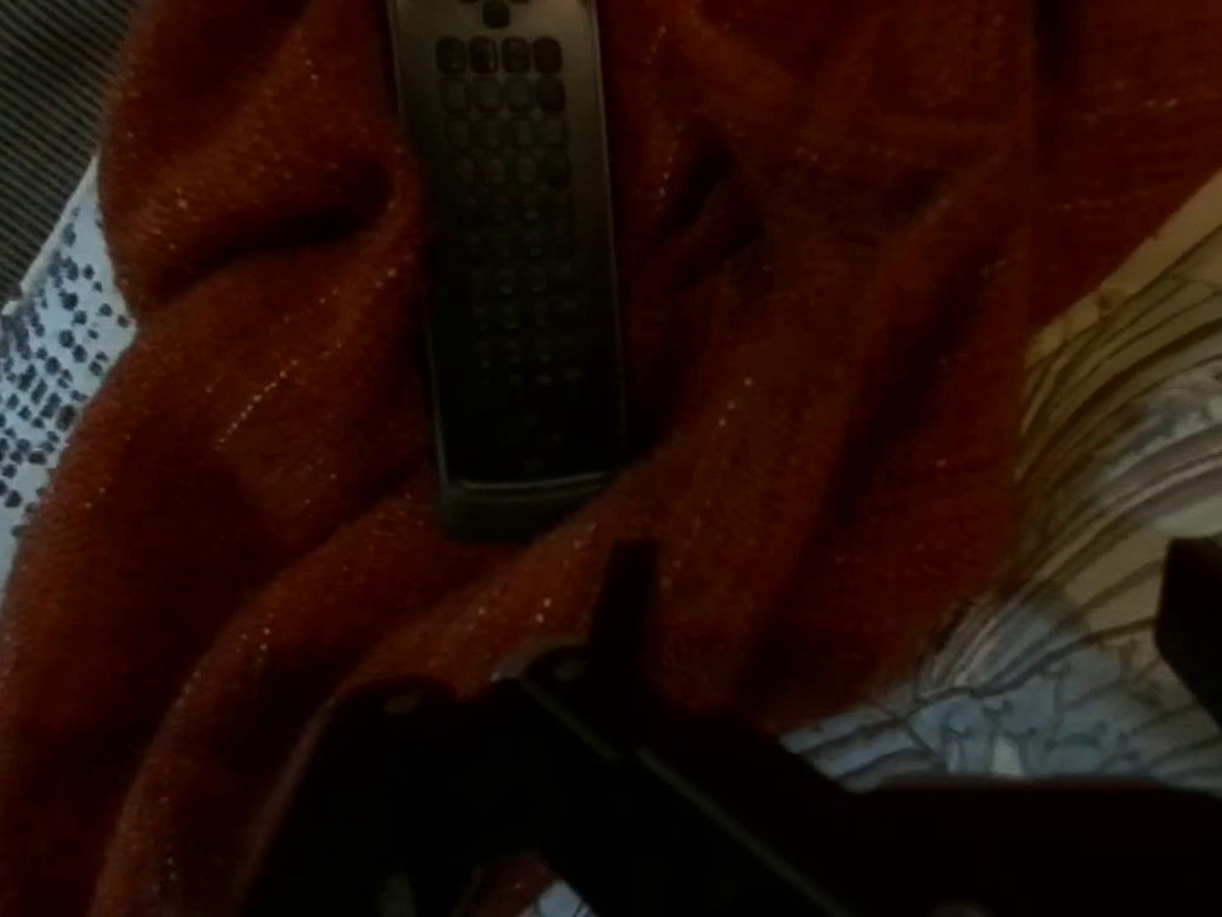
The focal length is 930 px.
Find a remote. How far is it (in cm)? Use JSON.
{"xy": [522, 279], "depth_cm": 22.6}
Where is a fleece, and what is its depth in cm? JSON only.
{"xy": [264, 382], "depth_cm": 22.0}
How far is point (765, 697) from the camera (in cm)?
20.5
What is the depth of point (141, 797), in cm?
25.7
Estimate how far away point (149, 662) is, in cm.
25.7
